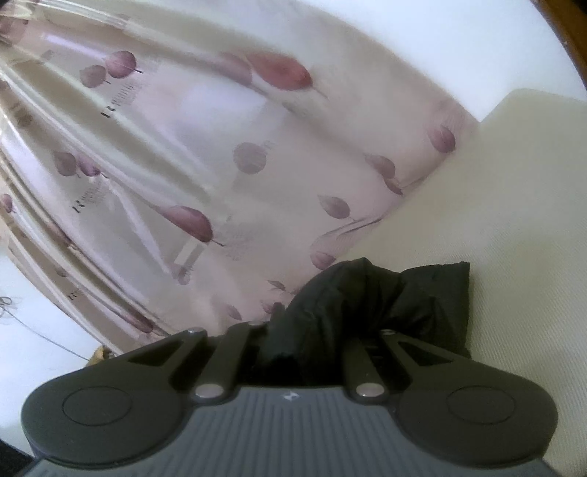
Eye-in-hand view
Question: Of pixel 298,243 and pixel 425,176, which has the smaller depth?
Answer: Pixel 425,176.

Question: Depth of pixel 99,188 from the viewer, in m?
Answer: 0.74 m.

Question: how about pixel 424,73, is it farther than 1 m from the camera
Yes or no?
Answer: No.

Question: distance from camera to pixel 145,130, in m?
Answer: 0.57 m.

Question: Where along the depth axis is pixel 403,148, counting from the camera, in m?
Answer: 0.50 m.

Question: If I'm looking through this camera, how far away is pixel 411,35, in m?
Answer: 0.39 m.

